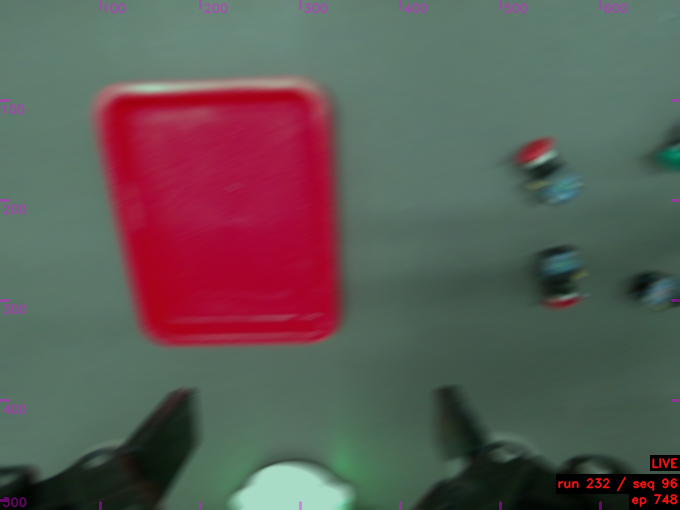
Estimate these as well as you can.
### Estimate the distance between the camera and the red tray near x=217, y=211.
52.6 cm

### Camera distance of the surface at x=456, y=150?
50.2 cm

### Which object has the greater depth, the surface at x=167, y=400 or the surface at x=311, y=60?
the surface at x=311, y=60

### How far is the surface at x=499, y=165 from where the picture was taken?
50.8 cm

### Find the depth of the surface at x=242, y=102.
48.2 cm

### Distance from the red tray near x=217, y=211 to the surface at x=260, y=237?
6.4 cm

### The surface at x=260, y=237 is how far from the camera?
53.7 cm

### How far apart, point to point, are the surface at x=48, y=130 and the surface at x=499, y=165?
55.3 cm

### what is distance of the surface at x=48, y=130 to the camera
49.4 cm

